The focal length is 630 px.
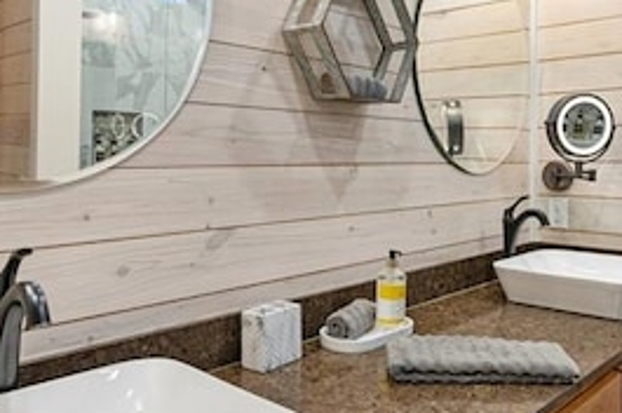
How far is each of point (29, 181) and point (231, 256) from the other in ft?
1.39

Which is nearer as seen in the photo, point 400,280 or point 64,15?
point 64,15

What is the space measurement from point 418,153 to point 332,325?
0.61m

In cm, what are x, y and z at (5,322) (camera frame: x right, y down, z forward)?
(-41, 15, 91)

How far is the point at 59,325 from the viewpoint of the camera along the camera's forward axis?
1084 mm

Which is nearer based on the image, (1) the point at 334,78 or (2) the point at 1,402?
(2) the point at 1,402

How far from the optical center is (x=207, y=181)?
127cm

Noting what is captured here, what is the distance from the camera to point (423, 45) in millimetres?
1746

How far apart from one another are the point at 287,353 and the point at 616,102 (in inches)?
57.0

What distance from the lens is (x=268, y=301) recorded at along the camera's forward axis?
1375 mm

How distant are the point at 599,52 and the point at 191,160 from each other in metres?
1.52

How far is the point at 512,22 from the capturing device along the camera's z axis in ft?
6.87

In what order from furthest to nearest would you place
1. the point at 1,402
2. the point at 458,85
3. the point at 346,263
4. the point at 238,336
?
the point at 458,85
the point at 346,263
the point at 238,336
the point at 1,402

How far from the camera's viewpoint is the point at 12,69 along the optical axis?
3.31 feet

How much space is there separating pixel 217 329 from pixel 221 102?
0.45 meters

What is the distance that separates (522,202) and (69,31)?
162 centimetres

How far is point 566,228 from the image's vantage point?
7.15 ft

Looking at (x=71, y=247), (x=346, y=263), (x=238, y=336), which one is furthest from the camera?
(x=346, y=263)

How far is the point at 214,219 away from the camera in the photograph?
4.21ft

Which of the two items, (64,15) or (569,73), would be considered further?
(569,73)

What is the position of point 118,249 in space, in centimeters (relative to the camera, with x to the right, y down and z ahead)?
(-33, 7, 115)

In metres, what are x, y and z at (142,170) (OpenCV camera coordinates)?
(-0.30, -0.07, 1.17)

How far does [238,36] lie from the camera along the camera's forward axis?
1289 mm
